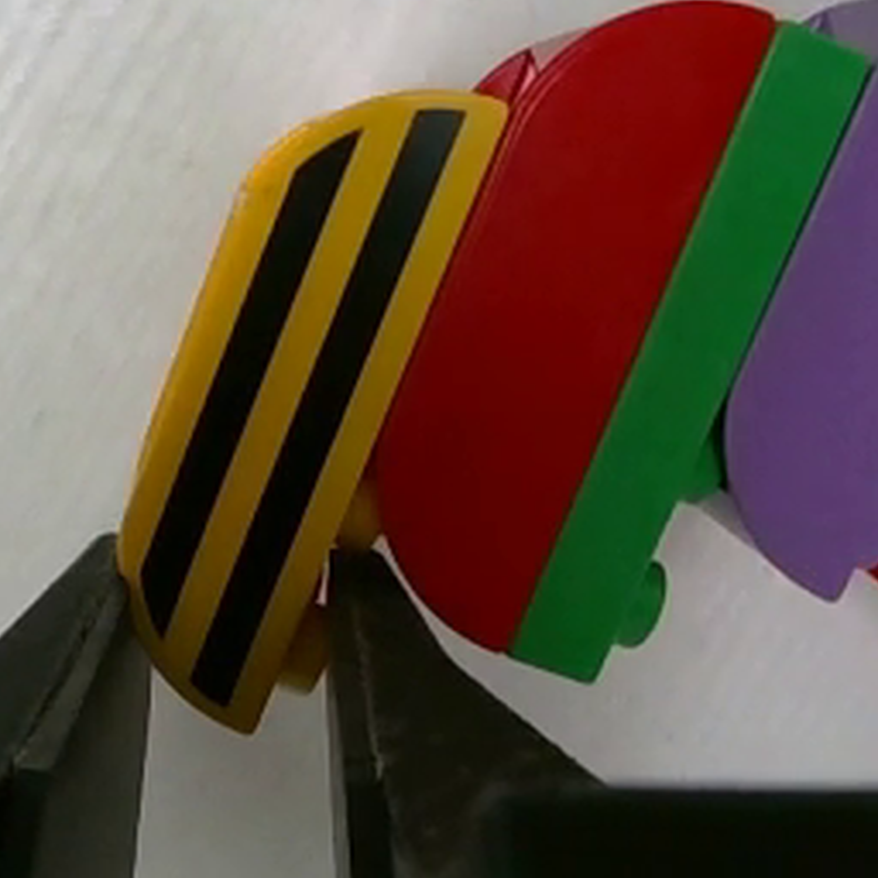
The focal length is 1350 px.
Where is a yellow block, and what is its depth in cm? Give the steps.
Position in the image: (351, 221)
Edge pixels: (168, 676), (398, 92)
Size in pixels = √((398 - 168)² + (676 - 92)²) = 628 px
Real size ≈ 5.8 cm
Distance from the camera = focal length × real size / size in pixels = 1350 × 5.8 / 628 = 12.5 cm
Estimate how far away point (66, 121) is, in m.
0.19
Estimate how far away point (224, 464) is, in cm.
12.4
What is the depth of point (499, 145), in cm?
12.0
